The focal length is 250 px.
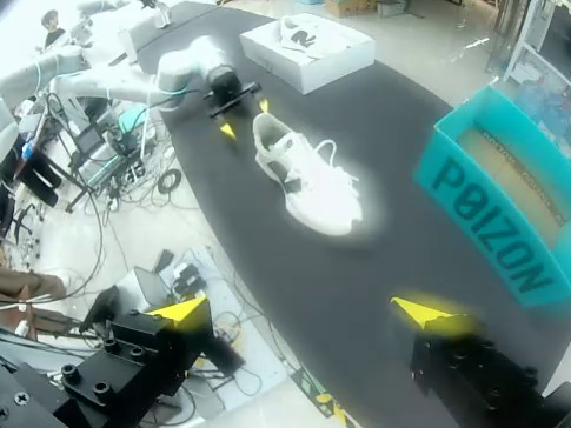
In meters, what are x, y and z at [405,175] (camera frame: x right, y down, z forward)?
(0.257, -0.083, 0.486)

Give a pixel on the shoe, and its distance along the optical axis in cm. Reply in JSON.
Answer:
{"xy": [309, 174], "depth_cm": 43.4}

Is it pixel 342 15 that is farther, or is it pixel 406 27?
pixel 342 15

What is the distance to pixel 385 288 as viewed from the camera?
402 millimetres

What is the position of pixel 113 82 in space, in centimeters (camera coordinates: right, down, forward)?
(-50.6, -37.3, 51.6)

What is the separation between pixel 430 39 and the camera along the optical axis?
6.609 ft

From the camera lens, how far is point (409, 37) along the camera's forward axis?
6.766 feet

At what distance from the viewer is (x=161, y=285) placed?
3.742 feet

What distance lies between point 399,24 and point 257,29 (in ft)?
9.065

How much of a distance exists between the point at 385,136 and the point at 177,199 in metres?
1.377

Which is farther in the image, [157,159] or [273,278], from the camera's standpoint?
[157,159]

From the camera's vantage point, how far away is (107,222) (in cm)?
158.1

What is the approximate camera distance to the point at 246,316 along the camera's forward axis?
3.430 ft

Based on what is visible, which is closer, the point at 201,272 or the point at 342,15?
the point at 201,272

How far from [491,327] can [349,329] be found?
0.295 metres

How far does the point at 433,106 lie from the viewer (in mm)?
558

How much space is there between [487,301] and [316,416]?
3.120 feet

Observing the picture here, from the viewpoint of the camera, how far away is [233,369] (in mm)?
938
